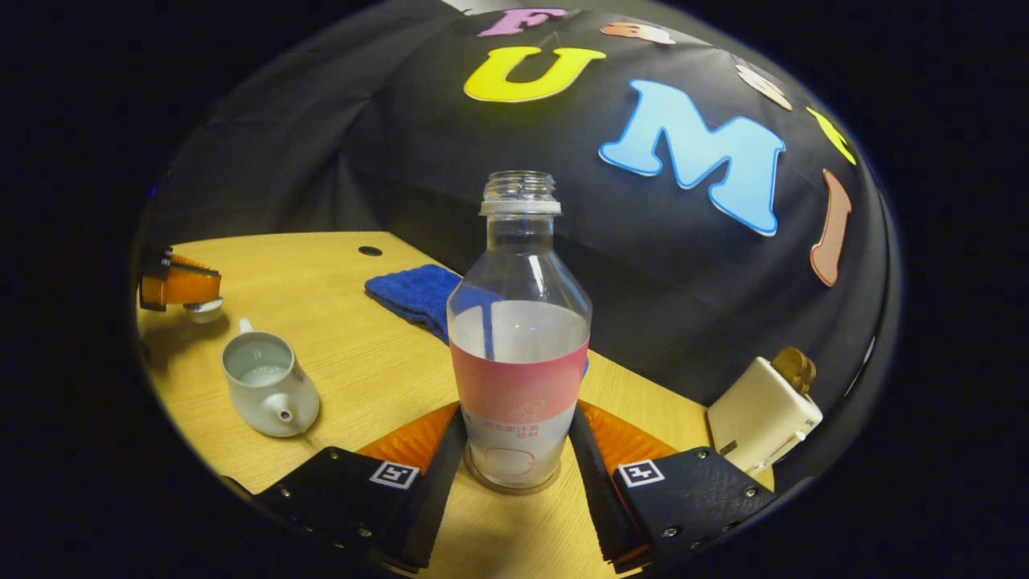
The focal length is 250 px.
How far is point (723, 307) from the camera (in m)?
0.338
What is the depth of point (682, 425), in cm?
30.1
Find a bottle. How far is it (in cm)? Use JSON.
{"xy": [519, 308], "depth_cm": 8.8}
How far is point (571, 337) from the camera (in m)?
0.093
